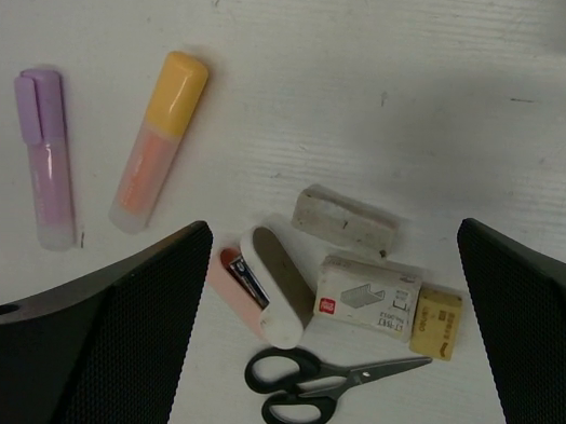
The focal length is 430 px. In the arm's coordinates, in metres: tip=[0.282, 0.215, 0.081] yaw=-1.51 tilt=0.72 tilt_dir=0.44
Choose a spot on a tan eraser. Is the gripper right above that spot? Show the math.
Tan eraser: at (436, 319)
Going straight down, the gripper lands at: (379, 176)
Offset right in the picture ≈ 0.034 m
Offset up in the picture ≈ -0.070 m
Picture right, in the arm's axes = (cos(yaw), sin(yaw)) = (cos(-1.51), sin(-1.51)) = (0.061, -0.998)
Picture up, in the arm's axes = (-sin(yaw), cos(yaw)) = (0.998, 0.061)
Move = offset right × picture right + offset up × picture up = 0.034 × (0.061, -0.998) + (-0.070) × (0.998, 0.061) = (-0.068, -0.038) m
Goal = tip + move = (0.282, 0.215) + (-0.068, -0.038) = (0.214, 0.177) m
Length of the move = √((-0.068)² + (-0.038)²) = 0.078 m
Lined up (within 0.02 m)? 0.078 ≥ 0.02, so no
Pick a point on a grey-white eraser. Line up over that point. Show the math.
Grey-white eraser: at (346, 221)
Going straight down, the gripper lands at: (379, 176)
Offset right in the picture ≈ -0.015 m
Offset up in the picture ≈ -0.023 m
Picture right, in the arm's axes = (cos(yaw), sin(yaw)) = (cos(-1.51), sin(-1.51)) = (0.061, -0.998)
Picture up, in the arm's axes = (-sin(yaw), cos(yaw)) = (0.998, 0.061)
Move = offset right × picture right + offset up × picture up = -0.015 × (0.061, -0.998) + (-0.023) × (0.998, 0.061) = (-0.024, 0.014) m
Goal = tip + move = (0.282, 0.215) + (-0.024, 0.014) = (0.258, 0.229) m
Length of the move = √((-0.024)² + 0.014²) = 0.028 m
Lined up to begin with (within 0.02 m)? 0.028 ≥ 0.02, so no
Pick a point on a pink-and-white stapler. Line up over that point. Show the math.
Pink-and-white stapler: at (258, 284)
Going straight down, the gripper lands at: (379, 176)
Offset right in the picture ≈ -0.061 m
Offset up in the picture ≈ -0.060 m
Picture right, in the arm's axes = (cos(yaw), sin(yaw)) = (cos(-1.51), sin(-1.51)) = (0.061, -0.998)
Picture up, in the arm's axes = (-sin(yaw), cos(yaw)) = (0.998, 0.061)
Move = offset right × picture right + offset up × picture up = -0.061 × (0.061, -0.998) + (-0.060) × (0.998, 0.061) = (-0.064, 0.057) m
Goal = tip + move = (0.282, 0.215) + (-0.064, 0.057) = (0.218, 0.272) m
Length of the move = √((-0.064)² + 0.057²) = 0.086 m
Lined up to begin with (within 0.02 m)? 0.086 ≥ 0.02, so no
